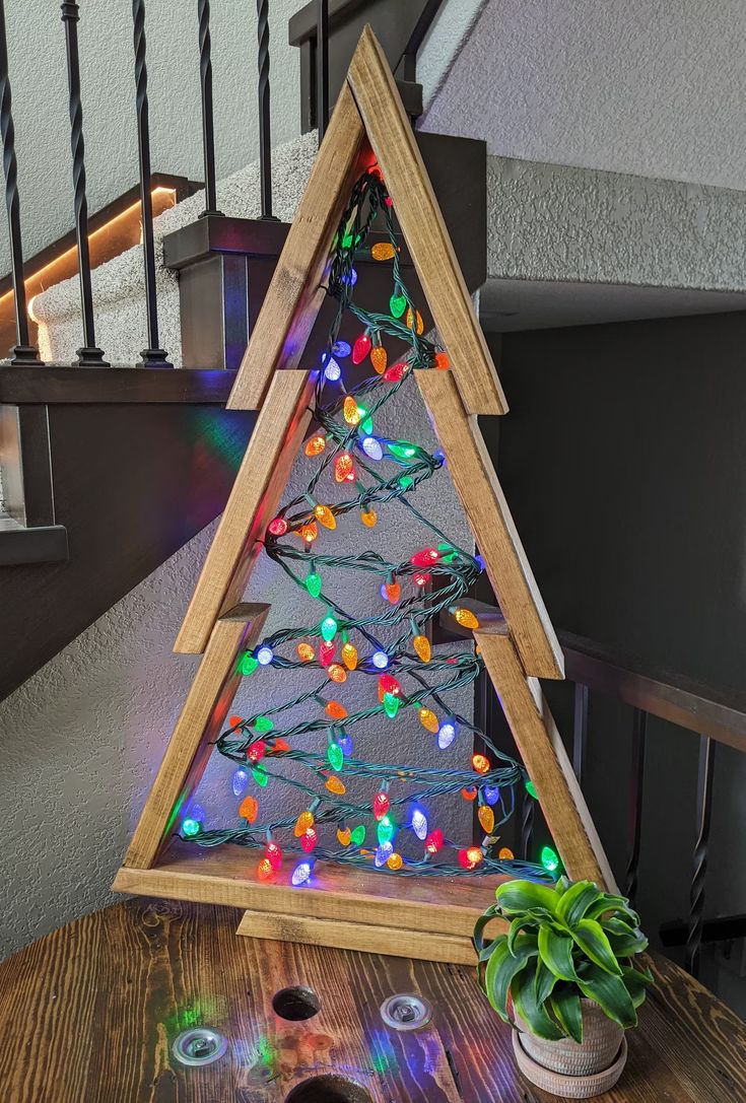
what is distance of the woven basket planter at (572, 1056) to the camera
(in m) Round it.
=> about 1.16 meters
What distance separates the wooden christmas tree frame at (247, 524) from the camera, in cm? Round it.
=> about 132 centimeters
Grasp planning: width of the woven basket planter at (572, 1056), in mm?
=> about 102 millimeters
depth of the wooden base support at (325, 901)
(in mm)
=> about 1375 millimeters
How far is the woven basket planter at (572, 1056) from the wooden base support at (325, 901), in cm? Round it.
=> about 33 centimeters
